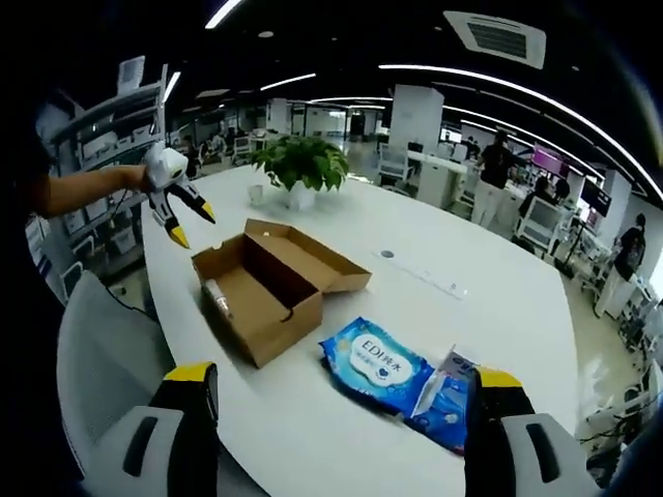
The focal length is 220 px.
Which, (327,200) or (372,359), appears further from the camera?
(327,200)

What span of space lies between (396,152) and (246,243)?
3161 mm

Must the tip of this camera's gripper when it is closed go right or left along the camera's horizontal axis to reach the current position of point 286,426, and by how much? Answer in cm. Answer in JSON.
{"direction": "left", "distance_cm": 9.3}

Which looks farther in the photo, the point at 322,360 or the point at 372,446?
the point at 322,360

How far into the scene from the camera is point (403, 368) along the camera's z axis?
0.315 metres

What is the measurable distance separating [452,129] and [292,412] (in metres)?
6.805

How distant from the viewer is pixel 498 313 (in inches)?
18.06

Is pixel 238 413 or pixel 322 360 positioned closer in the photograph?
pixel 238 413

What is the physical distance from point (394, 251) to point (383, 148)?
3.000 meters

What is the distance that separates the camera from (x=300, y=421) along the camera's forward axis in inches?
10.33

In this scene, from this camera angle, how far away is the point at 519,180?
2.941 m

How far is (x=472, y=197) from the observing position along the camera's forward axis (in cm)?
250.3

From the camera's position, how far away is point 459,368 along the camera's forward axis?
30.5cm

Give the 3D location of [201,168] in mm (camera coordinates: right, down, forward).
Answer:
(-3618, -2530, 4399)

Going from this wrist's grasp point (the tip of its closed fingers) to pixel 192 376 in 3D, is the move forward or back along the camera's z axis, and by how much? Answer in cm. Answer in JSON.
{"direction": "back", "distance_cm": 5.0}

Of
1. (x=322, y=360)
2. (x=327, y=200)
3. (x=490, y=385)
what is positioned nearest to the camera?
(x=490, y=385)

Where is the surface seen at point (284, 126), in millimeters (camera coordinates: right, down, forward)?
(-1732, -4206, 5486)

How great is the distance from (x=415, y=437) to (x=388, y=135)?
602.4 cm

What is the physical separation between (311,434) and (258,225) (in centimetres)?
49.1

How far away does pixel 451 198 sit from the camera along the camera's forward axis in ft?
10.060

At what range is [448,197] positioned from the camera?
2.974 metres

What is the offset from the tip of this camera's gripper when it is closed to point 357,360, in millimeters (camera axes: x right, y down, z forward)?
(14, 94, 196)

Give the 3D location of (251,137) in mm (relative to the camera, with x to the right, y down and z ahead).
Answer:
(-2477, -3532, 4876)

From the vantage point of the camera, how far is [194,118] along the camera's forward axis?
3.976 metres

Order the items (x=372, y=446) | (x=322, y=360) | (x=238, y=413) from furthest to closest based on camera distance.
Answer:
(x=322, y=360) → (x=238, y=413) → (x=372, y=446)

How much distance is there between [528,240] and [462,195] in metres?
1.176

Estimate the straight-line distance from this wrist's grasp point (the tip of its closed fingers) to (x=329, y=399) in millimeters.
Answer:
232
